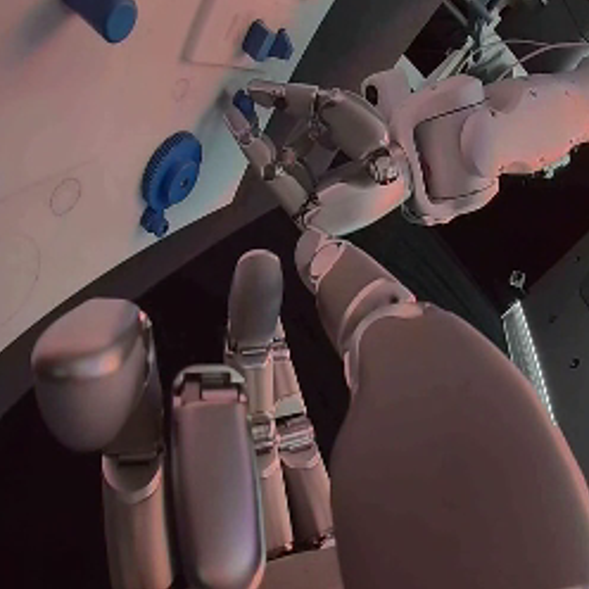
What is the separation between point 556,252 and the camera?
222.7 cm

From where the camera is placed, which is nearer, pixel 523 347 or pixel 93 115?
pixel 93 115

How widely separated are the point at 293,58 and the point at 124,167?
0.200 meters

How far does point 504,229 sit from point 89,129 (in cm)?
288.6

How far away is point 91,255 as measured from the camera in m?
0.251

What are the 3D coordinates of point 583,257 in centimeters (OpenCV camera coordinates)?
(232.3, -34.6, 195.9)

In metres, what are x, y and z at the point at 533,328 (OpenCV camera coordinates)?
(1.850, 0.160, 2.059)

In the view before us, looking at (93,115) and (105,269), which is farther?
(105,269)

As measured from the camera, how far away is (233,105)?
0.952 feet

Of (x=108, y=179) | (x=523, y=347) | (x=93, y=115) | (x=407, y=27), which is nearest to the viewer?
(x=93, y=115)

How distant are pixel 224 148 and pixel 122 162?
0.455 feet

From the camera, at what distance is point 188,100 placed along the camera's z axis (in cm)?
24.4

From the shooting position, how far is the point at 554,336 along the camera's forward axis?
5.979 ft

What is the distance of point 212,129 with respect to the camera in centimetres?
30.1

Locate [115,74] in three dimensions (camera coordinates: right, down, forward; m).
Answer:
(-0.110, -0.108, 0.169)

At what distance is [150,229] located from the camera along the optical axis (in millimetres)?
289

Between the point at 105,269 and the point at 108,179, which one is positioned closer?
the point at 108,179

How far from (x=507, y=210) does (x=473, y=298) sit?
70.6 cm

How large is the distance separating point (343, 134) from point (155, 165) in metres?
0.154

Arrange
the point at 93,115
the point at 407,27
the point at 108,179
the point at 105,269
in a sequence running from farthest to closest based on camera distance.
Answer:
the point at 407,27 > the point at 105,269 > the point at 108,179 > the point at 93,115

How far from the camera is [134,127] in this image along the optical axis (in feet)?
0.698

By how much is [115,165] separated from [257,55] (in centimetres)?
12.5

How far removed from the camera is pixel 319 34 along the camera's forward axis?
33.1 cm
